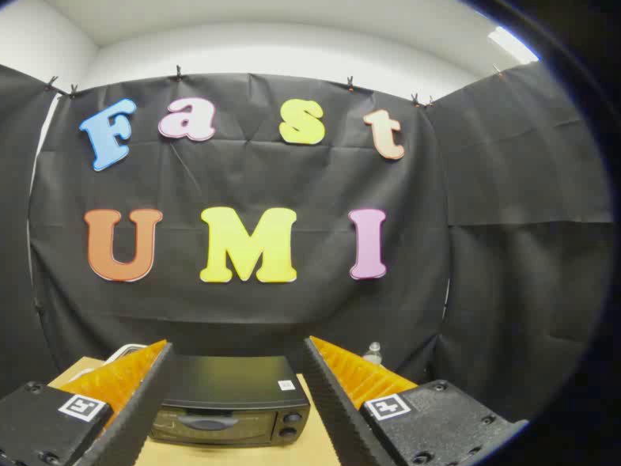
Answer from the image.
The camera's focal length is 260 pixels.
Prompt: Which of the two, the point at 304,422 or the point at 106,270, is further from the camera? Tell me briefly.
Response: The point at 106,270 is deeper.

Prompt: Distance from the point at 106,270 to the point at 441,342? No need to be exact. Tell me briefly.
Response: About 139 cm.

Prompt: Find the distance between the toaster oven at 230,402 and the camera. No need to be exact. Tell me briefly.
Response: The depth is 34 cm.

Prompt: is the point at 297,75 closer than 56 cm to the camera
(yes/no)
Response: no

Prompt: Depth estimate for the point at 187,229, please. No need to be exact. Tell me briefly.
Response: 80 cm from the camera.

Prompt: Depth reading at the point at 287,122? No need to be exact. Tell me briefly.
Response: Roughly 96 cm from the viewpoint.

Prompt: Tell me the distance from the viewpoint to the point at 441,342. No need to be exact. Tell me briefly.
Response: Maybe 96 cm.

